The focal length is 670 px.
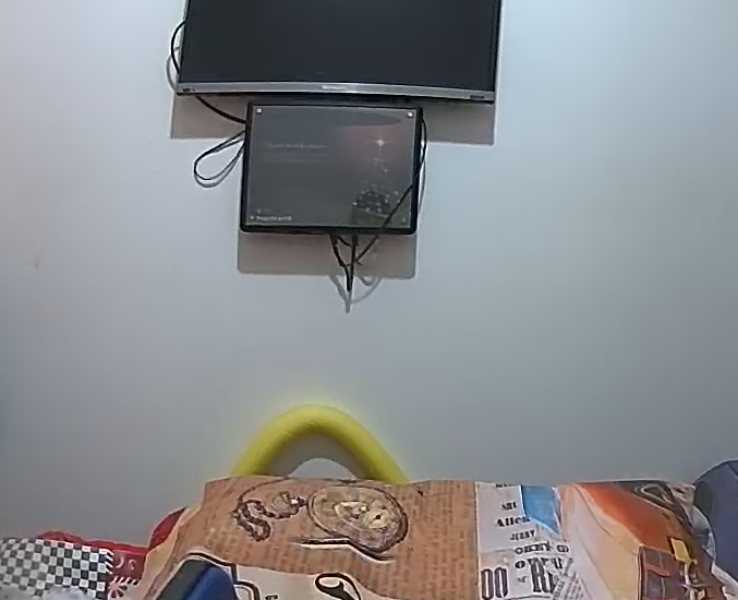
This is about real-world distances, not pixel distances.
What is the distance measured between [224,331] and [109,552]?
683mm

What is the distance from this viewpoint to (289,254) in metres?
1.54

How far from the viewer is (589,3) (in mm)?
1515

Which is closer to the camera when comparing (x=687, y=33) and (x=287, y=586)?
(x=287, y=586)

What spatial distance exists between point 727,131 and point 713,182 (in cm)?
15.3

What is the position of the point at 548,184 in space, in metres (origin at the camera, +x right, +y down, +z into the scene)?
(0.422, -0.281, 1.556)

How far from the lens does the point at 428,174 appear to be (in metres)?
1.54

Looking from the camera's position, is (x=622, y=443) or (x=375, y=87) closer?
(x=375, y=87)

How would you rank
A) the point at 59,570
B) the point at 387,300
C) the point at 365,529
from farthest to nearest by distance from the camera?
the point at 387,300
the point at 59,570
the point at 365,529

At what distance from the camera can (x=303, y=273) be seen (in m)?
1.55

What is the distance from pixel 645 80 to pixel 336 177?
0.82m

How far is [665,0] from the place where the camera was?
1.52 metres

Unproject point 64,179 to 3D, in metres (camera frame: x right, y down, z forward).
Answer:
(-0.748, -0.300, 1.498)

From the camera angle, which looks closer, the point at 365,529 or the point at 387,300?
the point at 365,529

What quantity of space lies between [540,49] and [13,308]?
142.7cm

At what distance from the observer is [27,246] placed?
1504 millimetres

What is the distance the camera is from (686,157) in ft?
5.12

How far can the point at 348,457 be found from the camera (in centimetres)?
156.8

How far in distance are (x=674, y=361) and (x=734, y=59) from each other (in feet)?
2.80

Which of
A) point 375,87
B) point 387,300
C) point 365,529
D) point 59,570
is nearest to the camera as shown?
point 365,529

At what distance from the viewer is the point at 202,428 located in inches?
61.68

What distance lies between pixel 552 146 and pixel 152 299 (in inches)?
39.84

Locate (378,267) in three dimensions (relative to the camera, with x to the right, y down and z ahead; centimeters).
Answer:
(2.2, -7.4, 155.6)
